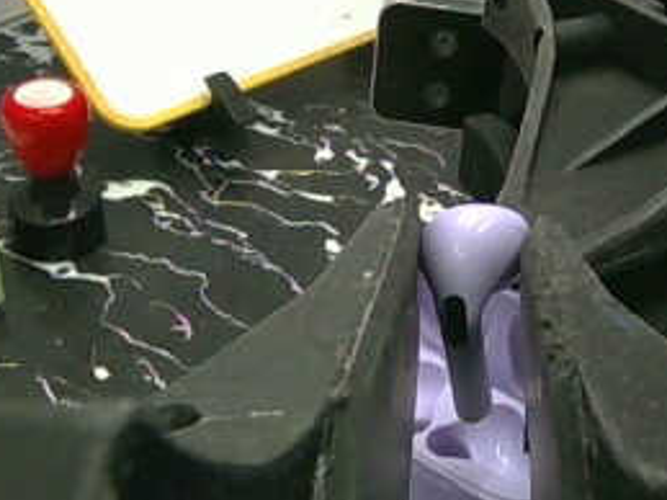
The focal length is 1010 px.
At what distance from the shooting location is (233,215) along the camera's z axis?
0.507 m

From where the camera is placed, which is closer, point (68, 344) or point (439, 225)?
point (68, 344)

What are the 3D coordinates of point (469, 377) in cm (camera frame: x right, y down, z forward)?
(2.0, 1.9, 15.2)

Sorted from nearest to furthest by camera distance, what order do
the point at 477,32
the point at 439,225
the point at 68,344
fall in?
1. the point at 68,344
2. the point at 439,225
3. the point at 477,32

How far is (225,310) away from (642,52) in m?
0.264

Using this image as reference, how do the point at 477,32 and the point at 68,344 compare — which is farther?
the point at 477,32

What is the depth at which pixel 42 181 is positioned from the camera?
0.460m

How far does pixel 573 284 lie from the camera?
0.115 meters

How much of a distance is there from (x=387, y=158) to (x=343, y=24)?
0.324ft

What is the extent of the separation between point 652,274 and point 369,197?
0.311m

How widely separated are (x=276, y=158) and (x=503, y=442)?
393 millimetres

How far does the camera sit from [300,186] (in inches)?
20.72

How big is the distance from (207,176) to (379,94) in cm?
22.5

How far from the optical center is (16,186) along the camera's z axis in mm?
516

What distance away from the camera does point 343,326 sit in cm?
9.8

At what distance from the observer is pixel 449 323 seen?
5.69 inches

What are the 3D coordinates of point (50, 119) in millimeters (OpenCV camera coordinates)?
(-116, -55, 434)

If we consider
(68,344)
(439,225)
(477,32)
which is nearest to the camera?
(68,344)

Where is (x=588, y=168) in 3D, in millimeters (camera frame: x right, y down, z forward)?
(51, -16, 197)

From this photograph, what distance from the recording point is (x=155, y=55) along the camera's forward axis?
0.532 m

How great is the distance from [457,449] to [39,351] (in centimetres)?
7.5

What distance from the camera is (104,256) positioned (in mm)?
133
